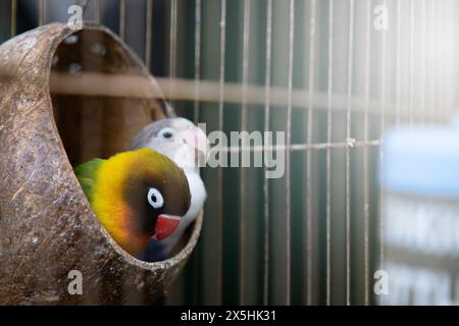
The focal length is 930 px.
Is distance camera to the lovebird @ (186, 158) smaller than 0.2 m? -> No.
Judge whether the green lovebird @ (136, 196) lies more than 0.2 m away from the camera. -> Yes.
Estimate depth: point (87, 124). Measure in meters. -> 0.428 m or so.
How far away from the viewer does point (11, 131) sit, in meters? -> Somewhere near 0.330 m.
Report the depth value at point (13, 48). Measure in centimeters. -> Approximately 34.7 cm.
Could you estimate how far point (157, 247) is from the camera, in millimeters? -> 392 mm.
